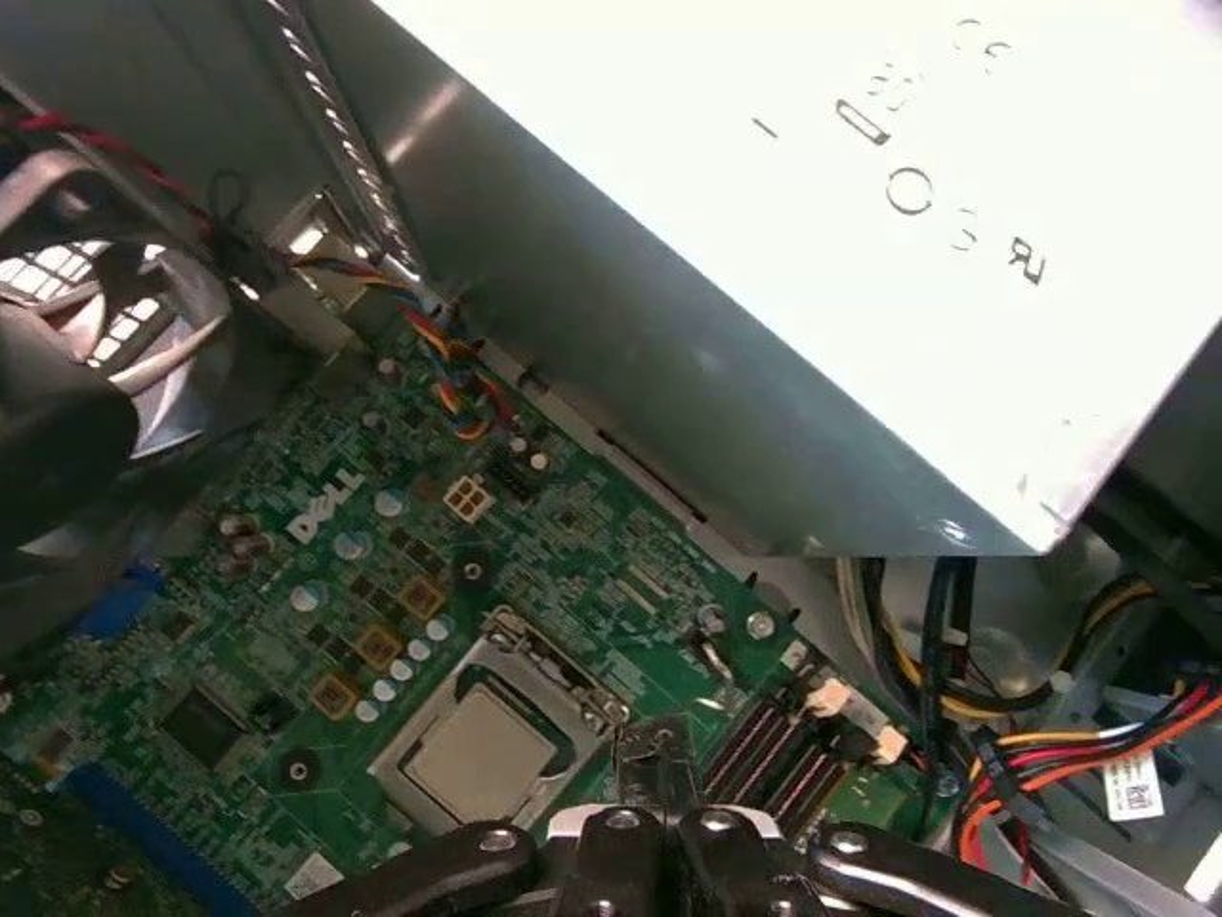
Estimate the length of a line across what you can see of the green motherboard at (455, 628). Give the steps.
Real size ~ 16.0 cm
Opposite edges: (224, 878), (608, 464)
Size in pixels = sqrt((608 - 224)**2 + (878 - 464)**2) = 565 px
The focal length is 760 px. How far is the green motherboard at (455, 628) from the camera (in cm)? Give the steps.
Distance from the camera = focal length * real size / size in pixels = 760 * 16.0 / 565 = 21.5 cm
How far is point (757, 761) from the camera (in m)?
0.217
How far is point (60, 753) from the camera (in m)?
0.209
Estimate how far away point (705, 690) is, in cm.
22.4
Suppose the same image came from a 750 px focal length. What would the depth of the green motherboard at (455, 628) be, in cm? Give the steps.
Distance from the camera = focal length * real size / size in pixels = 750 * 16.0 / 565 = 21.2 cm
